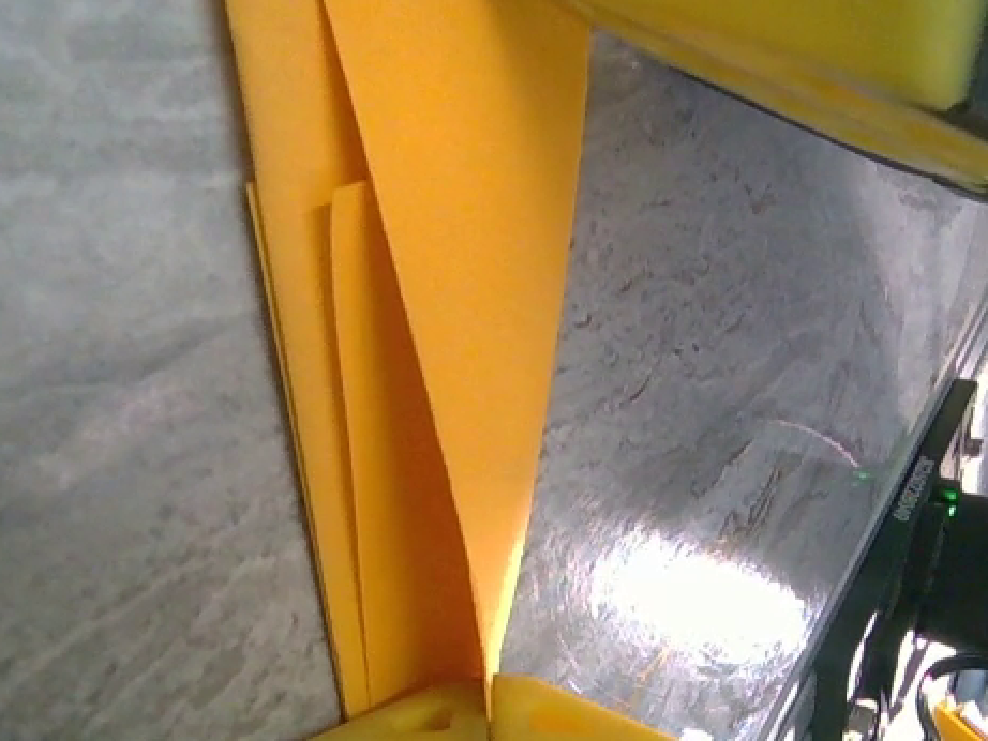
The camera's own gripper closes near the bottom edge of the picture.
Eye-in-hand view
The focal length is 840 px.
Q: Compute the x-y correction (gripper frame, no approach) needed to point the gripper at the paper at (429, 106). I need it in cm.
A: 0.5 centimeters to the left / 6.4 centimeters up
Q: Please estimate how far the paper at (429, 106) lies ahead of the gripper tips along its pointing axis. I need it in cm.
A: 0.8 centimeters
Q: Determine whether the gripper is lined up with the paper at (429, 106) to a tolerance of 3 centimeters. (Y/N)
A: N
